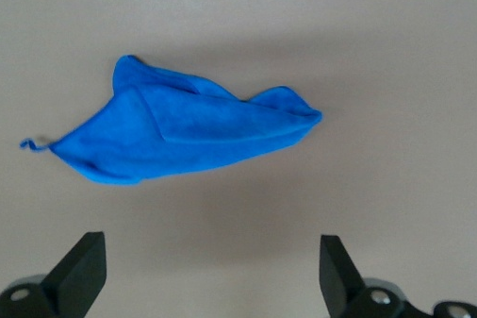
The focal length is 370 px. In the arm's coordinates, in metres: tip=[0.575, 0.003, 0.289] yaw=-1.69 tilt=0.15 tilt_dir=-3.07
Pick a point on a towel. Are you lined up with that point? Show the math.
Towel: pixel (169, 122)
Going straight down, the gripper lands at: (221, 94)
Error right in the image ~ -0.064 m
Error up in the image ~ -0.030 m
Image right, in the arm's axes = (cos(yaw), sin(yaw)) = (cos(-1.69), sin(-1.69)) = (-0.119, -0.993)
Image up, in the arm's axes = (-sin(yaw), cos(yaw)) = (0.993, -0.119)
Move = error right * image right + error up * image up = -0.064 * (-0.119, -0.993) + (-0.030) * (0.993, -0.119) = (-0.022, 0.067) m
New position = tip + move = (0.575, 0.003) + (-0.022, 0.067) = (0.553, 0.070) m
Distance to move = sqrt((-0.022)**2 + 0.067**2) = 0.071 m
Lined up (within 0.02 m)? 0.071 >= 0.02, so no
